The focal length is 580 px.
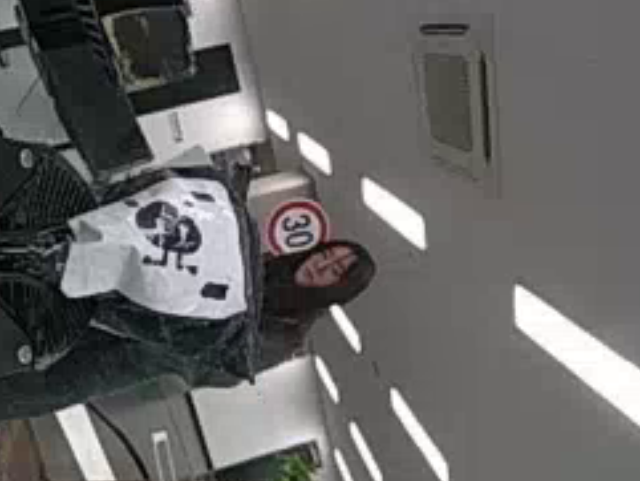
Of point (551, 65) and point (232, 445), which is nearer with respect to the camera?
point (551, 65)

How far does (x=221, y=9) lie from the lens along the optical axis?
6990 millimetres

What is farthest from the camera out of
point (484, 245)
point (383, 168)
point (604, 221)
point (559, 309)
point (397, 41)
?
point (383, 168)

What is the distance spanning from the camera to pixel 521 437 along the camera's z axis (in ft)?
11.735

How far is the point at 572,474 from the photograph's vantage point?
10.386 ft

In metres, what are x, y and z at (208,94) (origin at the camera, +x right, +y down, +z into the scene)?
(-1.462, -1.900, 7.442)

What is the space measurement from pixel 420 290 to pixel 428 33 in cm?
192.6

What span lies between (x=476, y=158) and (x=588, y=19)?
1063 millimetres

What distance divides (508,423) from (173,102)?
222.79 inches

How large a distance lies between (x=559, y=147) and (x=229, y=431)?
657.4 centimetres

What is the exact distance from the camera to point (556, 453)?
3266 mm

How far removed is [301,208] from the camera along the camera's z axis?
13.146 ft

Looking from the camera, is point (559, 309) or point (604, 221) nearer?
point (604, 221)

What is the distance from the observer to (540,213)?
292.4 centimetres

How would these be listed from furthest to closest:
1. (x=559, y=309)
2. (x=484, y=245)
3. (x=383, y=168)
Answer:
(x=383, y=168)
(x=484, y=245)
(x=559, y=309)

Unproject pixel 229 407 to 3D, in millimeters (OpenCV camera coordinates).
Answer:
(-1281, 2353, 7981)

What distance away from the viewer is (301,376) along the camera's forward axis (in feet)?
27.068

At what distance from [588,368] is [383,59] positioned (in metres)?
2.472

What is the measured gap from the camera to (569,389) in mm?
3020

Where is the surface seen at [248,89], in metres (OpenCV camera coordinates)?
(-0.953, -1.982, 7.537)

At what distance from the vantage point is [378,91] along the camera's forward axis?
4394mm

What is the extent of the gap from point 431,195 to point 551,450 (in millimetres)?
1723

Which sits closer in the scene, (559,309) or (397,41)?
(559,309)
